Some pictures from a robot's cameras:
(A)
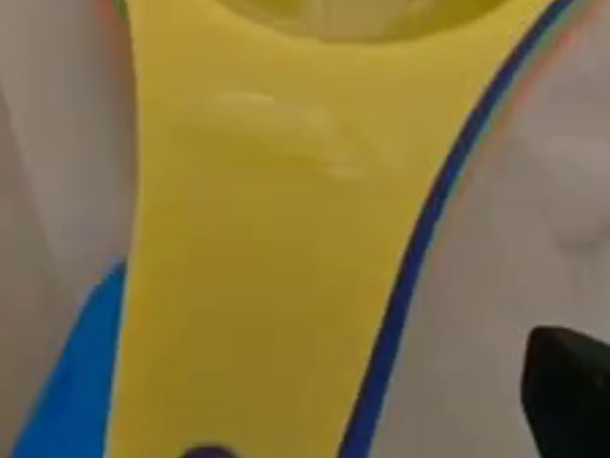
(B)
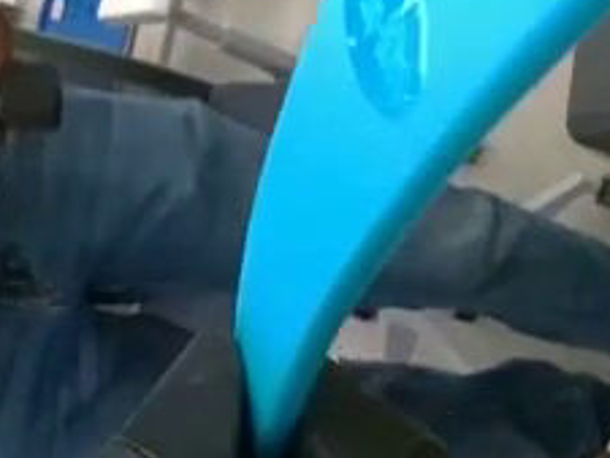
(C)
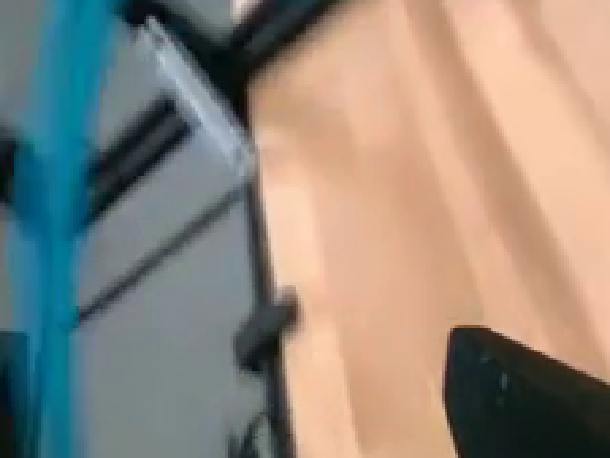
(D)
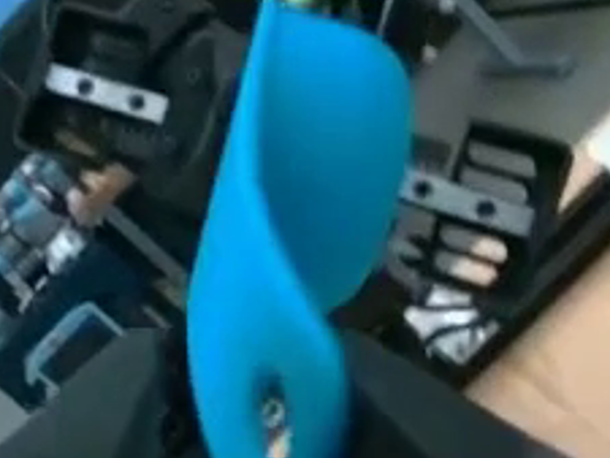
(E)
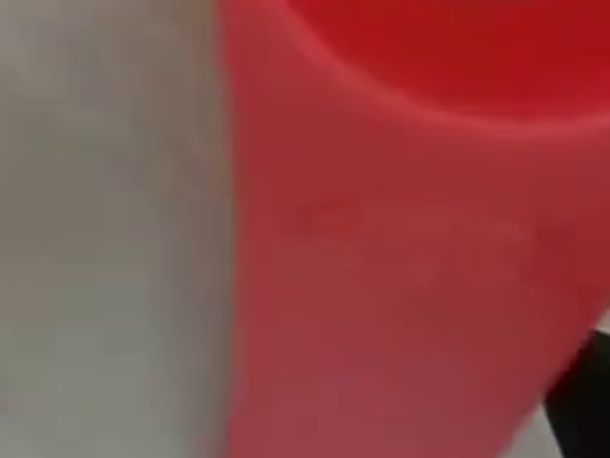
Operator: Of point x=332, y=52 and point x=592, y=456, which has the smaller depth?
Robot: point x=332, y=52
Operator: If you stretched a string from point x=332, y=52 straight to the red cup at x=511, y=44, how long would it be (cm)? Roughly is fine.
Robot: approximately 2 cm
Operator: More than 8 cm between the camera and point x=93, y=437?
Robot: yes
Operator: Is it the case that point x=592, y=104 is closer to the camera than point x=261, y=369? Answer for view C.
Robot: yes
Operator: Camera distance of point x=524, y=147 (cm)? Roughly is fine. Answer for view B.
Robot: approximately 173 cm
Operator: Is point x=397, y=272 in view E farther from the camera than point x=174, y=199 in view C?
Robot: no
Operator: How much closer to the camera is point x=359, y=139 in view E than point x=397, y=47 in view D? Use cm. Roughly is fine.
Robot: 24 cm
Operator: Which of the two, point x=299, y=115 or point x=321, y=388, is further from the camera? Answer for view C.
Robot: point x=299, y=115
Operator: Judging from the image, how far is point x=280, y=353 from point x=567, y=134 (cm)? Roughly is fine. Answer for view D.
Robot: approximately 306 cm
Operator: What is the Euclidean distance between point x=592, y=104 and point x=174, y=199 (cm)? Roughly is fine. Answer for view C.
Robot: approximately 39 cm
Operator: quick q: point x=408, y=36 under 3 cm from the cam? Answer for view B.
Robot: no
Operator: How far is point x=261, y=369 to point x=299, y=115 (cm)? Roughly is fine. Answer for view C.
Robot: approximately 21 cm
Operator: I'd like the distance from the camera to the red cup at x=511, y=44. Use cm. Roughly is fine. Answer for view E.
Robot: approximately 9 cm
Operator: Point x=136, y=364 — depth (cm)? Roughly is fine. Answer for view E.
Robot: approximately 12 cm
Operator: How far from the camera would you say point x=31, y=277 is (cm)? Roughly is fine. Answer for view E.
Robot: approximately 11 cm
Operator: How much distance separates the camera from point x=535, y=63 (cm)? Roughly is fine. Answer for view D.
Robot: approximately 353 cm
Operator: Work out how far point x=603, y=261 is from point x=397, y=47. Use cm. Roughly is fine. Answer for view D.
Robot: approximately 53 cm
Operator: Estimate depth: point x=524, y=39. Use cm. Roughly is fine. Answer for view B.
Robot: approximately 6 cm
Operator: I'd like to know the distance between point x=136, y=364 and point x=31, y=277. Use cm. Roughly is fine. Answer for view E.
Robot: approximately 2 cm
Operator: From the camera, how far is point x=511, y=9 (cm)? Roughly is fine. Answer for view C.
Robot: approximately 57 cm
